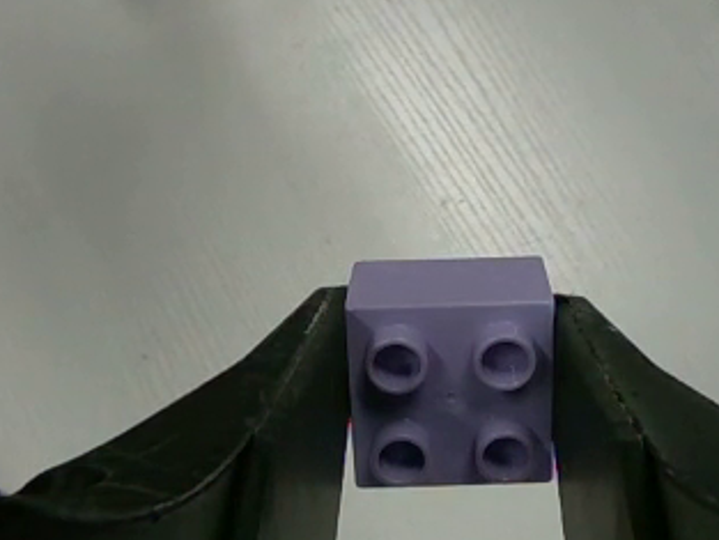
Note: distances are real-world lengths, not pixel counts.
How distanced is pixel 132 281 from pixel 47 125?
82mm

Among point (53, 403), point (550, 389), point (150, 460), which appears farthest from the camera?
point (53, 403)

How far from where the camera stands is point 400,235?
0.390 metres

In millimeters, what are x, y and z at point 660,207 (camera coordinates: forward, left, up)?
(392, -134, 27)

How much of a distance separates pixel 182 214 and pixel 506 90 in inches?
6.05

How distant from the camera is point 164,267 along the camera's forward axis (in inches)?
15.28

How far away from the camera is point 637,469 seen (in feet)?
0.254

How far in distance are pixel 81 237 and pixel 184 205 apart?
1.74 inches

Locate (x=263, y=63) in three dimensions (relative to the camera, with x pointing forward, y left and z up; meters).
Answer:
(0.411, 0.043, 0.094)

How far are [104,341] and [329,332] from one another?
27.1 cm

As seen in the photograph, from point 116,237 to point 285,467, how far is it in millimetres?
309

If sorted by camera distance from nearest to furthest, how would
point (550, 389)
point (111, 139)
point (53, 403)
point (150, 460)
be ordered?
point (150, 460), point (550, 389), point (53, 403), point (111, 139)

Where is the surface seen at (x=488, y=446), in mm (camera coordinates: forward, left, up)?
(138, -20, -27)

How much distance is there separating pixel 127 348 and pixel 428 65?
0.179m

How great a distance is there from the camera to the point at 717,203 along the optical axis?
0.392 m

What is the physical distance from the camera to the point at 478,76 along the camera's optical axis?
16.07 inches

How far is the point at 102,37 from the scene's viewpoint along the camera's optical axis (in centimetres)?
41.4

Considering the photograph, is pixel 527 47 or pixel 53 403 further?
pixel 527 47

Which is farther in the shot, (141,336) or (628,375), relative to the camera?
(141,336)

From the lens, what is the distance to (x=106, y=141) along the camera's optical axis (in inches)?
15.83

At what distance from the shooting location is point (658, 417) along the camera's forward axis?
0.090m

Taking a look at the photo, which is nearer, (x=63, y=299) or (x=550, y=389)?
(x=550, y=389)

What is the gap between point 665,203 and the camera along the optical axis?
39.2 centimetres
